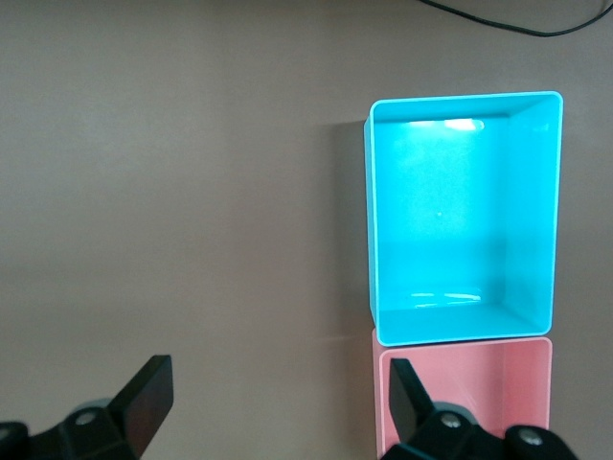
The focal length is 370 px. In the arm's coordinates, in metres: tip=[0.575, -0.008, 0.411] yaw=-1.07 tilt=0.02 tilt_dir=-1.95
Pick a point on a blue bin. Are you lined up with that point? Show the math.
Blue bin: at (460, 331)
Spot straight below the gripper: (296, 236)
Gap right in the picture ≈ 0.228 m
Gap up in the picture ≈ -0.128 m
Picture right, in the arm's axes = (cos(yaw), sin(yaw)) = (cos(-1.07), sin(-1.07)) = (0.480, -0.877)
Picture up, in the arm's axes = (-sin(yaw), cos(yaw)) = (0.877, 0.480)
Move = gap right × picture right + gap up × picture up = 0.228 × (0.480, -0.877) + (-0.128) × (0.877, 0.480) = (-0.003, -0.261) m
Target = tip + move = (0.575, -0.008) + (-0.003, -0.261) = (0.572, -0.269) m
Length of the move = √((-0.003)² + (-0.261)²) = 0.261 m
Lined up (within 0.02 m)? 0.261 ≥ 0.02, so no
